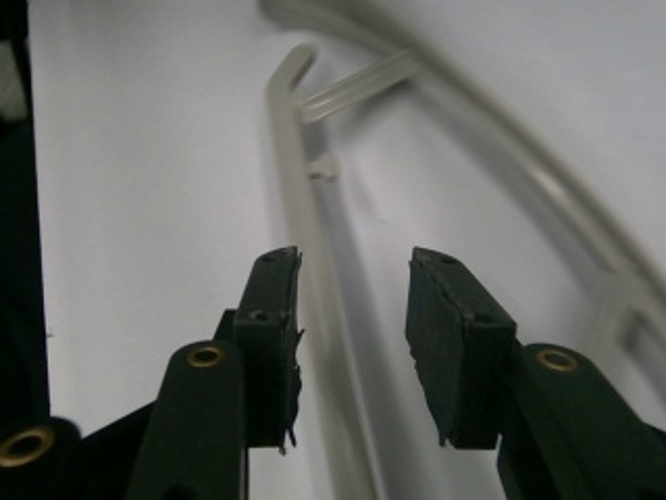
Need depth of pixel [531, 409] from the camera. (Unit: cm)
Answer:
That's 6.3 cm.
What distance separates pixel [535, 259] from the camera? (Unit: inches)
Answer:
The depth is 5.7 in.
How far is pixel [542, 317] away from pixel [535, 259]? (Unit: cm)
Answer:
Around 1.9 cm, point to point.
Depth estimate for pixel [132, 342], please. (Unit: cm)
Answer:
Its depth is about 15.4 cm.
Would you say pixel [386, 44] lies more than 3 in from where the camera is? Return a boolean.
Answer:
true
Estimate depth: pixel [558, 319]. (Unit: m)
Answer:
The camera is 0.137 m from pixel [558, 319].
